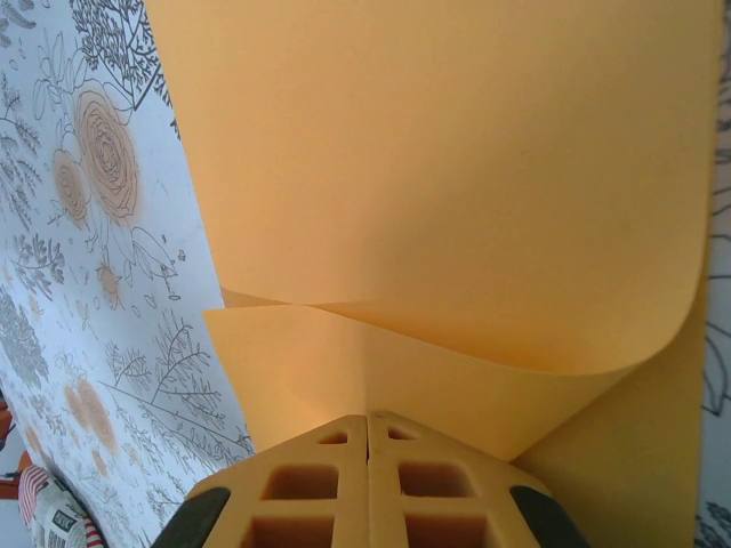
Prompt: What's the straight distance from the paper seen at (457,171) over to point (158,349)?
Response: Approximately 135 mm

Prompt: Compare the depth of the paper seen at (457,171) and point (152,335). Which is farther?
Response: Point (152,335)

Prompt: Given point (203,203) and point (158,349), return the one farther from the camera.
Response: Point (158,349)

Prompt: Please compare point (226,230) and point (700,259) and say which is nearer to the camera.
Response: Point (700,259)

